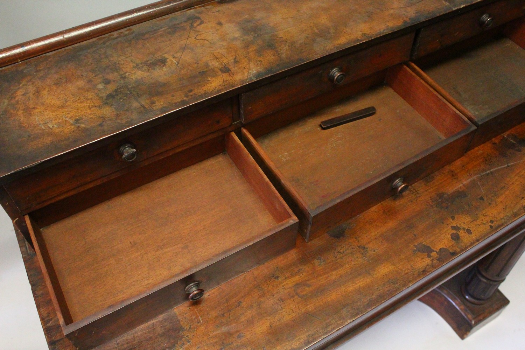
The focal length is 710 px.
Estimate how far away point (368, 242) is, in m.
1.100
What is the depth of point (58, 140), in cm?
100.5
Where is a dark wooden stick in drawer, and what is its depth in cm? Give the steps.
Position in the image: (348, 118)
Endpoints: (321, 126), (376, 110)
Size in the image = sqrt((376 - 321)^2 + (126 - 110)^2) = 57 px
True size ≈ 10.1 cm
Distance from the camera = focal length * true size / size in the image = 710 * 10.1 / 57 = 125.8 cm
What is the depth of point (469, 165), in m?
1.191
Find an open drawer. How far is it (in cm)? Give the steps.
Position in the image: (361, 149)
Endpoints: (275, 186), (455, 110)
Size in the image = sqrt((455 - 275)^2 + (186 - 110)^2) = 195 px
True size ≈ 32.6 cm
Distance from the camera = focal length * true size / size in the image = 710 * 32.6 / 195 = 118.7 cm
